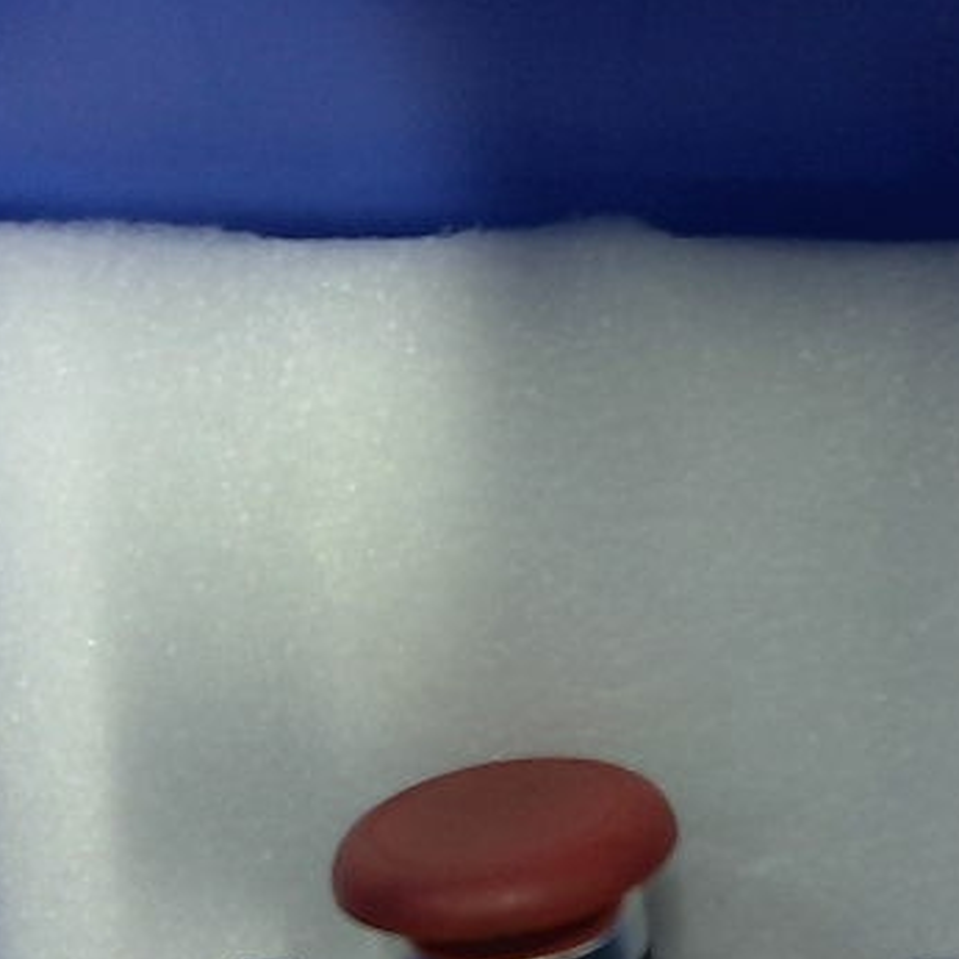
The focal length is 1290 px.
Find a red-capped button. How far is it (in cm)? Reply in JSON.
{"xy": [505, 860], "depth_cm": 13.2}
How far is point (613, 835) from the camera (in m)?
0.134
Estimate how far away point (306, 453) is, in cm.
15.8
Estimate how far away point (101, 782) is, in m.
0.162
